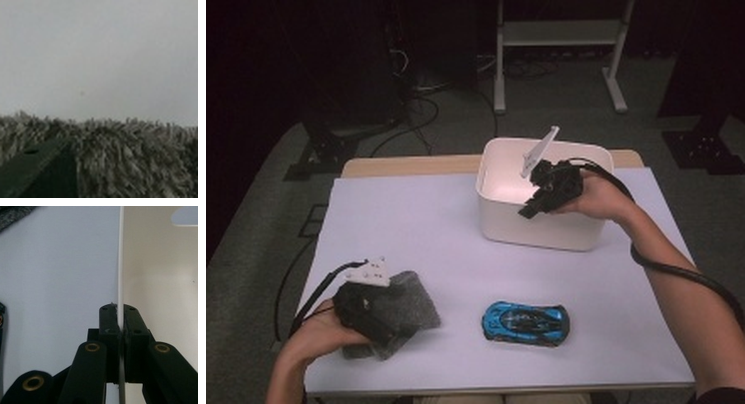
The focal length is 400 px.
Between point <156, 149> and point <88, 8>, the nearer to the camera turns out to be point <156, 149>.
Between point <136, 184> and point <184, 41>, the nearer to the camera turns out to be point <136, 184>.
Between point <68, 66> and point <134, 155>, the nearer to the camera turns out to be point <134, 155>.
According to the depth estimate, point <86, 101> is 0.187 meters from the camera.
